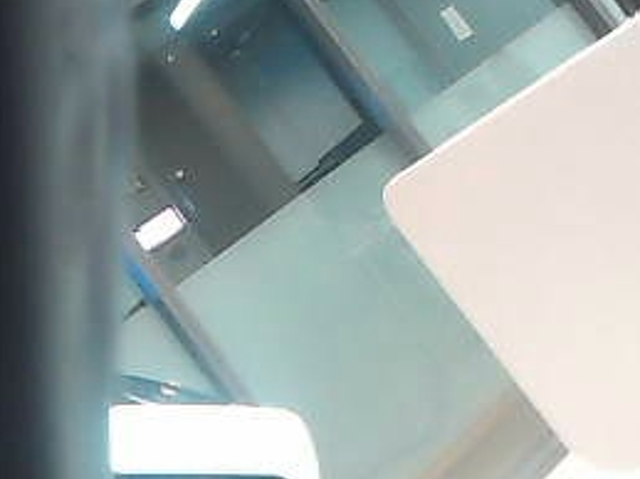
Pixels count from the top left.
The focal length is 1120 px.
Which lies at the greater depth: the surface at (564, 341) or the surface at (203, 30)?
The surface at (203, 30), it's more distant.
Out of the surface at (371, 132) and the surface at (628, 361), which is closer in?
The surface at (628, 361).
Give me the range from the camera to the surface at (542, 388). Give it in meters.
Maybe 1.06 m.
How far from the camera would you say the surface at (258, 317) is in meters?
3.23 m from the camera.
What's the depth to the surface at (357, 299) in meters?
Looks like 3.33 m.
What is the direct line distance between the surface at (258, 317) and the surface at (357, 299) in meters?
I get 0.30 m.
